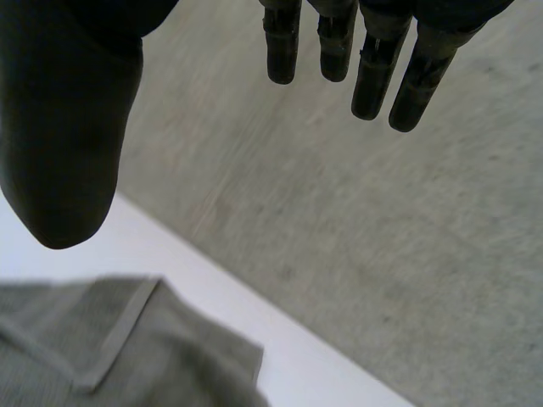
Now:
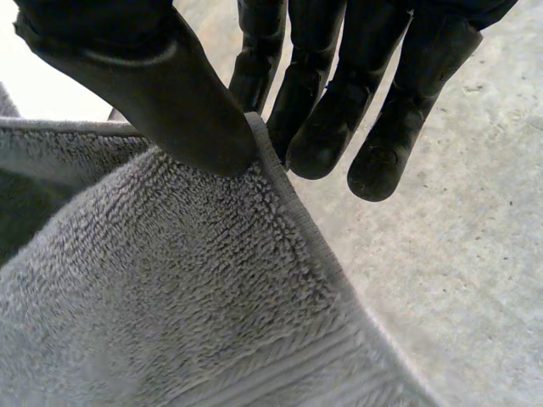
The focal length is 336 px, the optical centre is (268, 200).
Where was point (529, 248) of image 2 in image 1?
[481, 181]
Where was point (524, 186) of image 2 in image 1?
[472, 122]
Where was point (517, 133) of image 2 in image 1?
[462, 72]
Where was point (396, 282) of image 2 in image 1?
[363, 233]
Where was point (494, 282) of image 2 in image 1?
[453, 218]
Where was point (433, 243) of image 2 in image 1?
[394, 189]
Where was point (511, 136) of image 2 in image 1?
[456, 75]
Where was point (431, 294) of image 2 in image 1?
[397, 239]
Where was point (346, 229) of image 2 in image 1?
[307, 186]
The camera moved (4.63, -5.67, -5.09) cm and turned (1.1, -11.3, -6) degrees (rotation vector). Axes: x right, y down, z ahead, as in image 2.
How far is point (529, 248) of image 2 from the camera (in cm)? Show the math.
Same point in image 1: (481, 181)
Lens distortion: small
With the camera's turn undone = (481, 181) rotated by (-1.1, 11.3, 6) degrees = (589, 215)
Parallax in x = 589 - 529 = 60 px
Pixels from centre = 589 - 268 = 321 px
Depth = (focal length · move right - pixels from centre · move ahead) / parallax = (336 · 4.63 - 321 · (-5.09)) / 60 = (1555.68 - (-1633.89)) / 60 = 3189.57 / 60 = 53.2 cm
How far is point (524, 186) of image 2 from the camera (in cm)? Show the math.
Same point in image 1: (472, 122)
Lens distortion: small
With the camera's turn undone = (472, 122) rotated by (-1.1, 11.3, 6) degrees = (584, 146)
Parallax in x = 584 - 524 = 60 px
Pixels from centre = 584 - 268 = 316 px
Depth = (focal length · move right - pixels from centre · move ahead) / parallax = (336 · 4.63 - 316 · (-5.09)) / 60 = (1555.68 - (-1608.44)) / 60 = 3164.12 / 60 = 52.7 cm
